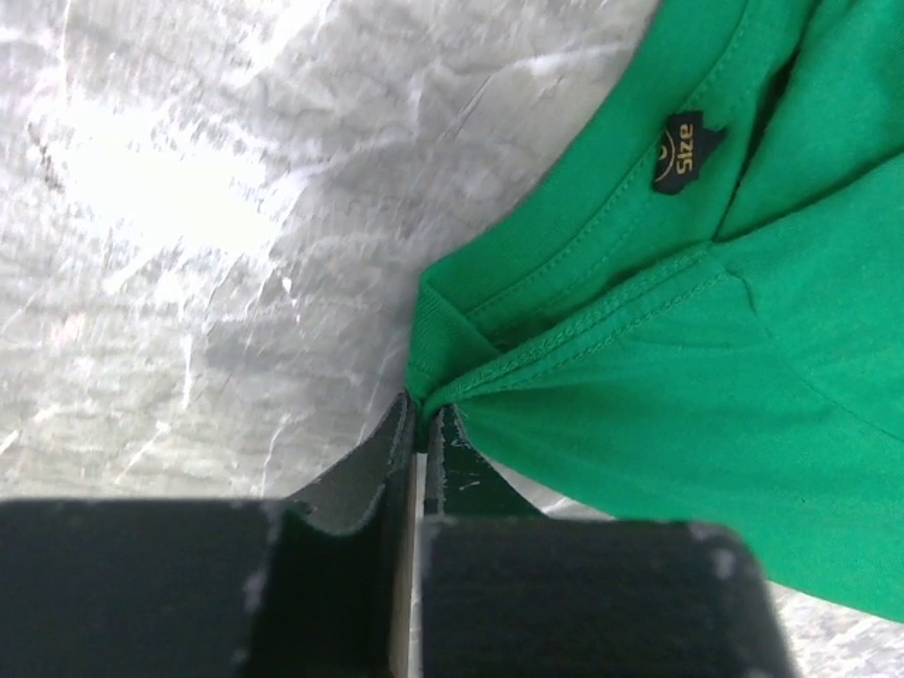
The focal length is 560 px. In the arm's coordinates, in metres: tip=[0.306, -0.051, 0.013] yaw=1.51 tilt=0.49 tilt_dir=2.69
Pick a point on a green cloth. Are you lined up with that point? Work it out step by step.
Green cloth: at (685, 353)
Spot straight below the gripper: (426, 404)
Offset right in the picture ≈ 0.071 m
Offset up in the picture ≈ 0.011 m
Picture right, in the arm's axes = (cos(yaw), sin(yaw)) = (cos(1.51), sin(1.51)) = (0.061, 0.998)
Picture up, in the arm's axes = (-sin(yaw), cos(yaw)) = (-0.998, 0.061)
Move = offset right * picture right + offset up * picture up = 0.071 * (0.061, 0.998) + 0.011 * (-0.998, 0.061) = (-0.007, 0.072) m
Target = tip + move = (0.306, -0.051) + (-0.007, 0.072) = (0.299, 0.021) m
Distance to move = sqrt((-0.007)^2 + 0.072^2) = 0.072 m
Lined up (within 0.02 m)? 0.072 >= 0.02, so no
